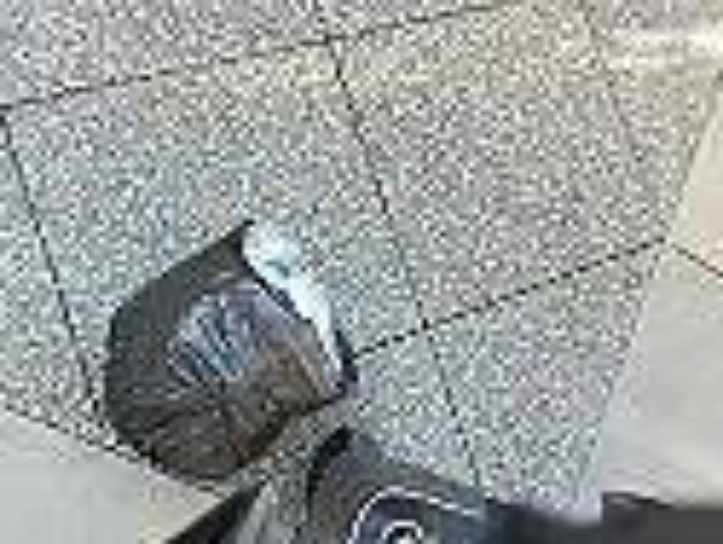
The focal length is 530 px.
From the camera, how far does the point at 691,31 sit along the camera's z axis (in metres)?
1.287

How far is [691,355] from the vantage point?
3.681 feet

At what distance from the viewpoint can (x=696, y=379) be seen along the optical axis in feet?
3.660

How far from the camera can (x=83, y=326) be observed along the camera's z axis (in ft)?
2.584

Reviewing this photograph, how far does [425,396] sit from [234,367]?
0.376 meters

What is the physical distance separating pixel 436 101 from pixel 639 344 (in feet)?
2.117

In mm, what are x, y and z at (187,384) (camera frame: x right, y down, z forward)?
(-231, 150, 692)

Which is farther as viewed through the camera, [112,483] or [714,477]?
[714,477]

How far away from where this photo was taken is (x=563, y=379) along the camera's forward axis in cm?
101.9

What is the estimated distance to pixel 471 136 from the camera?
41.65 inches

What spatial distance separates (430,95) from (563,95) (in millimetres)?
313

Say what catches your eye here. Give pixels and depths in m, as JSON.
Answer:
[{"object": "speckled grey square paving", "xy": [500, 159], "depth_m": 1.067}]

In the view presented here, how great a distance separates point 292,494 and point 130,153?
2.019 feet

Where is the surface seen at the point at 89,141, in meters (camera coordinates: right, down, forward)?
(-0.442, -0.212, 0.840)

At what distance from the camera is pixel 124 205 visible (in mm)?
837

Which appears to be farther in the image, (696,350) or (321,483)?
(696,350)

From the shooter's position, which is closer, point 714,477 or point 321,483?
point 321,483

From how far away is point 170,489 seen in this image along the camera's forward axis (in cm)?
78.1
